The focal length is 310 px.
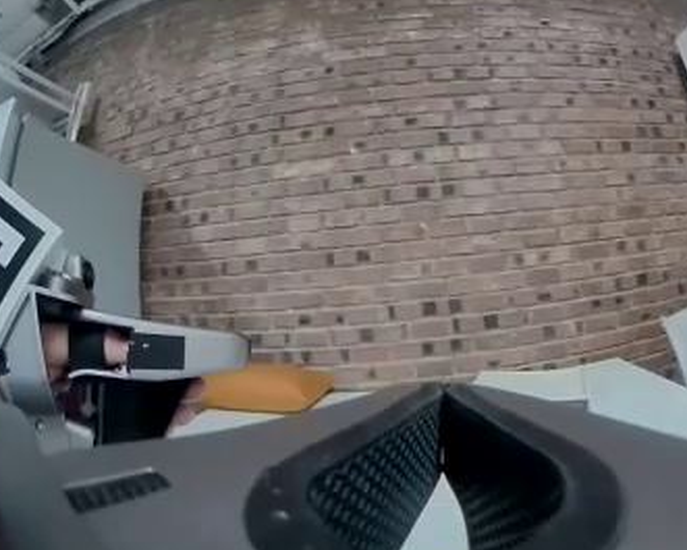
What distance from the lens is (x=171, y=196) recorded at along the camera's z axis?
45.63 inches

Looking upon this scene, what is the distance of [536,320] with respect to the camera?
32.25 inches

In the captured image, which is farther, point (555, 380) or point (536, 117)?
point (536, 117)

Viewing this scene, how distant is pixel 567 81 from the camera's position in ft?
2.535

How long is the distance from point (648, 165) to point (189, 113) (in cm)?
173.3

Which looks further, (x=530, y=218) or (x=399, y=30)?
(x=399, y=30)

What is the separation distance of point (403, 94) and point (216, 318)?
973 mm

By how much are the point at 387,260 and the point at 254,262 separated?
1.426 ft

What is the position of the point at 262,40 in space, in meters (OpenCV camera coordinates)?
(-0.374, -0.899, 1.081)

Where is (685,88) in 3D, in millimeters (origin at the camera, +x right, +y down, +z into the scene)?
(1304, -734, 619)

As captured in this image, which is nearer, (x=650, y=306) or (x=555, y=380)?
(x=555, y=380)

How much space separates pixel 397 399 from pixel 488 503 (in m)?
0.043

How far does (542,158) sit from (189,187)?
1.232 m

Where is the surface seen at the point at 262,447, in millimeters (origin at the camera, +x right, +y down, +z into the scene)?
(-22, 43, 78)

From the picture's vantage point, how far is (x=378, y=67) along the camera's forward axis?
3.121ft

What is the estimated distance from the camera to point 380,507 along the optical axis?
3.18 inches

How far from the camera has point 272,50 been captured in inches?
41.93

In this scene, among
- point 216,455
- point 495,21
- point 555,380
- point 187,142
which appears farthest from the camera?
point 187,142

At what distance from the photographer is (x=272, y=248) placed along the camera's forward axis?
3.403 feet

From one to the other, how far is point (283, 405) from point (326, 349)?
9.06 inches

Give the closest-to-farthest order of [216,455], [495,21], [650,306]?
[216,455]
[650,306]
[495,21]

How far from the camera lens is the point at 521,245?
2.722ft

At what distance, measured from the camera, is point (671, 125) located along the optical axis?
0.656m
